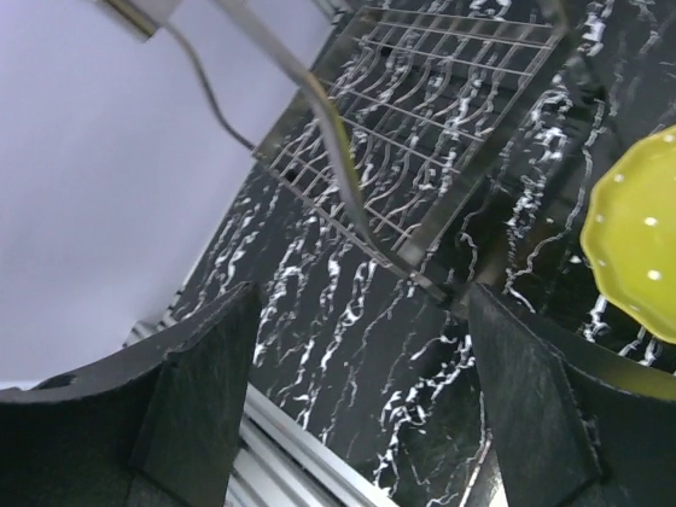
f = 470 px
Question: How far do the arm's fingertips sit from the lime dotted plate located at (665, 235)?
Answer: 0.320 meters

